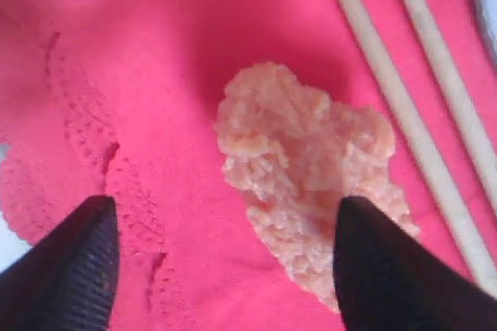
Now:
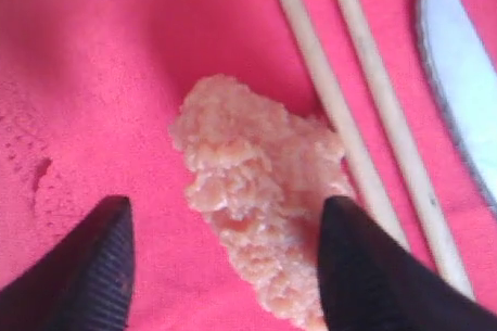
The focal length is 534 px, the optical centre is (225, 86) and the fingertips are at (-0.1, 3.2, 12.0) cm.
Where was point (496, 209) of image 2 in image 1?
out of view
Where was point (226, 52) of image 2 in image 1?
[273, 39]
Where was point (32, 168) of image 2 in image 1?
[101, 152]
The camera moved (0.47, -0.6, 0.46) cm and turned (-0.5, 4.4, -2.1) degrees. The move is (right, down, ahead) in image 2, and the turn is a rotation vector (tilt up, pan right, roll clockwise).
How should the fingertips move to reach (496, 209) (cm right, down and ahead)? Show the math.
In image 1: out of view, so can't triangulate
Depth ≈ 14.7 cm
Right of the camera = (x − centre x) × depth ÷ focal length = (496 − 225) × 14.7 ÷ 534 = 7.5 cm
Down from the camera = (y − centre y) × depth ÷ focal length = (209 − 86) × 14.7 ÷ 534 = 3.4 cm
From the fingertips = (right, down, depth) − fingertips = (7.5, 3.4, 14.7) − (-0.1, 3.2, 12.0) = (7.6, 0.2, 2.7) cm
Between the fingers? no
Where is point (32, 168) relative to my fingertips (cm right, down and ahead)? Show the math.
In image 1: (101, 152)
Lens distortion: small
Corrected for the turn = (101, 152) rotated by (0.5, -4.4, 2.1) degrees = (55, 143)
Shift in y = 143 − 168 = -25 px
Pixels from centre = 143 − 86 = 57 px
Depth = (focal length × move down − pixels from centre × move ahead) ÷ shift = (534 × (-0.6) − 57 × 0.46) ÷ (-25) = (-320.4 − 26.22) ÷ (-25) = -346.62 ÷ (-25) = 13.9 cm
Right of the camera = (x − centre x) × depth ÷ focal length = (32 − 225) × 13.9 ÷ 534 = -5.0 cm
Down from the camera = (y − centre y) × depth ÷ focal length = (168 − 86) × 13.9 ÷ 534 = 2.1 cm
From the fingertips = (right, down, depth) − fingertips = (-5.0, 2.1, 13.9) − (-0.1, 3.2, 12.0) = (-4.9, -1.1, 1.9) cm
Between the fingers? no
